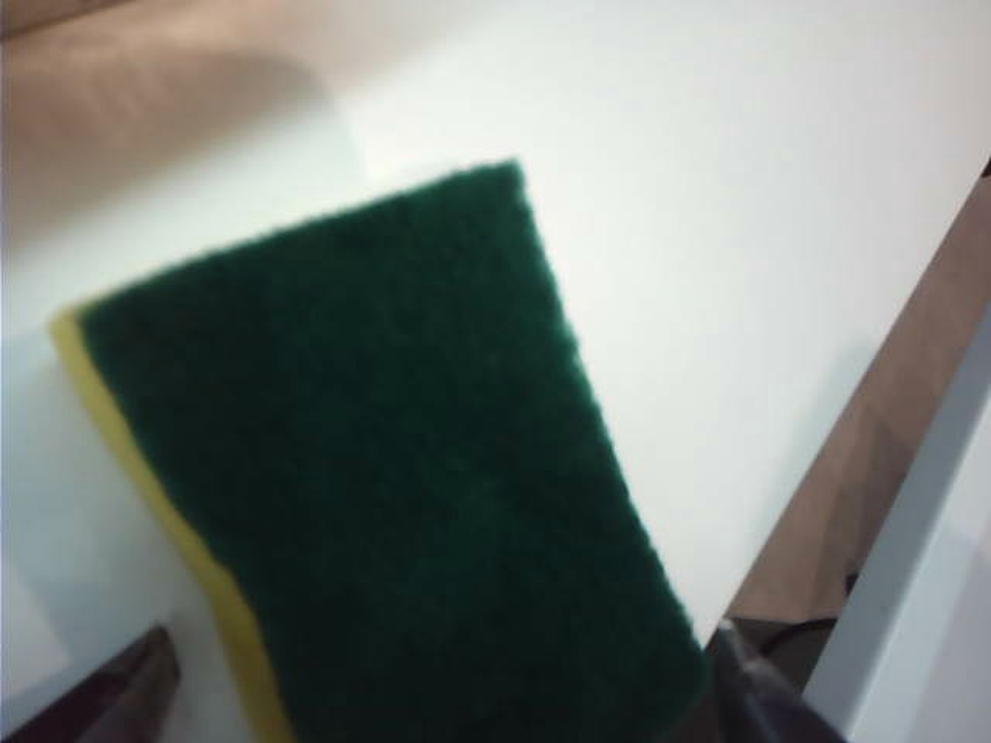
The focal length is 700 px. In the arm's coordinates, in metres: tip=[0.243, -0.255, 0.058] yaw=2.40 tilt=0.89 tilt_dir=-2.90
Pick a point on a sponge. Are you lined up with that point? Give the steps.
Sponge: pixel (387, 463)
Where the gripper would land if lowered vertically: (357, 625)
Offset right in the image: about 0.003 m
Offset up in the image: about 0.027 m
Image right, in the arm's axes = (cos(yaw), sin(yaw)) = (cos(2.40), sin(2.40)) = (-0.737, 0.675)
Image up, in the arm's axes = (-sin(yaw), cos(yaw)) = (-0.675, -0.737)
Move = offset right * image right + offset up * image up = 0.003 * (-0.737, 0.675) + 0.027 * (-0.675, -0.737) = (-0.020, -0.018) m
Target = tip + move = (0.243, -0.255) + (-0.020, -0.018) = (0.223, -0.273) m
Length of the move = sqrt((-0.020)^2 + (-0.018)^2) = 0.027 m
Lined up (within 0.02 m)? 0.027 >= 0.02, so no
